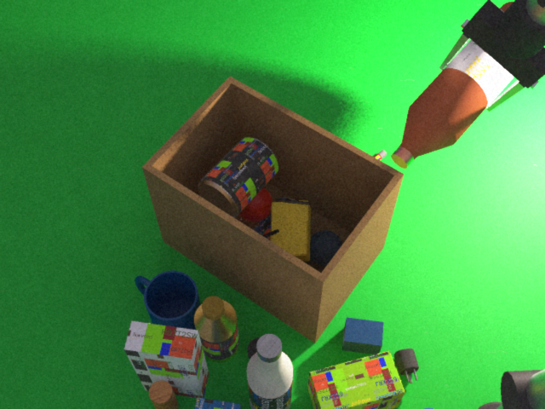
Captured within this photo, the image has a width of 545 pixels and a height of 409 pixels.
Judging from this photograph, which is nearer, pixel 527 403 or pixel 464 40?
pixel 527 403

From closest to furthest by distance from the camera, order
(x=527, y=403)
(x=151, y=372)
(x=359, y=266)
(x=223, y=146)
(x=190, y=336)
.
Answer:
(x=527, y=403), (x=190, y=336), (x=151, y=372), (x=359, y=266), (x=223, y=146)

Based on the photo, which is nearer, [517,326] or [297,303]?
[297,303]

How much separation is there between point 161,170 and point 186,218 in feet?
0.252

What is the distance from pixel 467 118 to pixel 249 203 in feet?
1.134

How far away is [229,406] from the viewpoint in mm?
978

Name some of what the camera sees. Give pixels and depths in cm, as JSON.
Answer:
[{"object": "mug", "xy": [170, 298], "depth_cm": 112.4}, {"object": "sponge", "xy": [292, 228], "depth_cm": 108.7}]

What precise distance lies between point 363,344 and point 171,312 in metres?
0.298

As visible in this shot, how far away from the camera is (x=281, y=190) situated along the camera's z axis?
48.59 inches

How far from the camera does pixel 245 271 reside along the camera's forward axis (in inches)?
41.52

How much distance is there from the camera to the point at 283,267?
955 mm

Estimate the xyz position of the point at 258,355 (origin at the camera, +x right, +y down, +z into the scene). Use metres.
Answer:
(-0.017, 0.180, 0.866)

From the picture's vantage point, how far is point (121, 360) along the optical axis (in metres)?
1.089

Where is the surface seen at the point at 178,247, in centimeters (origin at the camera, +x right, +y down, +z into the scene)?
(-15.1, 6.9, 116.5)

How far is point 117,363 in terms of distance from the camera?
3.562 ft

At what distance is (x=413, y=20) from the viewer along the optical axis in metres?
1.442

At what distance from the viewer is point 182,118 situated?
1.320 metres

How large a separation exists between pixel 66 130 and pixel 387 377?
71.5 centimetres
